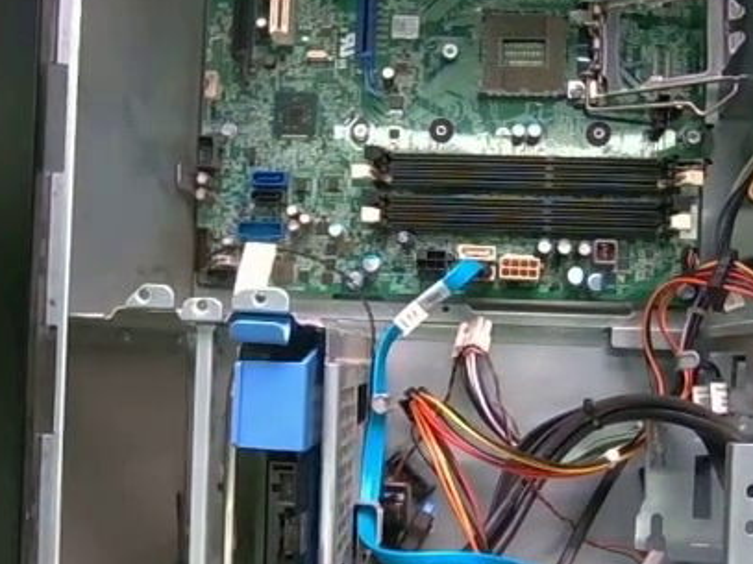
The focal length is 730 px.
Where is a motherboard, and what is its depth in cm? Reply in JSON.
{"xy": [448, 78], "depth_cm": 35.2}
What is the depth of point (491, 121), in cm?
35.0
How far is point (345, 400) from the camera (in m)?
0.238
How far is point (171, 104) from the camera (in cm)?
33.2
